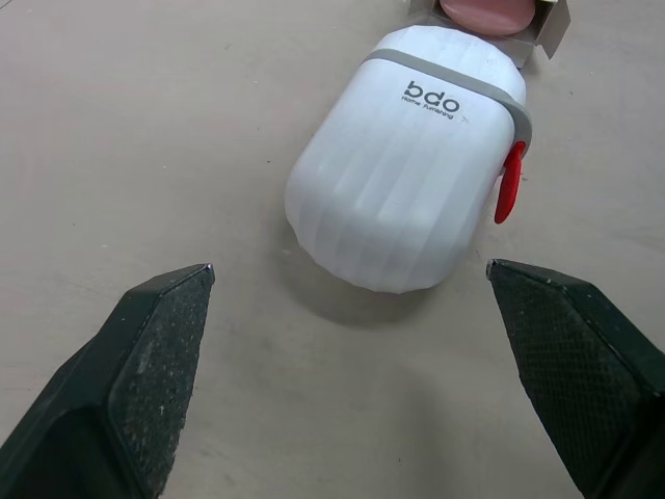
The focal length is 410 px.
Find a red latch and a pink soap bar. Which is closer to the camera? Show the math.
Red latch: pixel (508, 182), depth ~ 14.8 cm
Pink soap bar: pixel (487, 16), depth ~ 19.1 cm
Comparison: 14.8 < 19.1
Closer: red latch
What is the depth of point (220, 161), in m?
0.17
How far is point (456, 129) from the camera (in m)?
0.13
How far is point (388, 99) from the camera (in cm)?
13.9
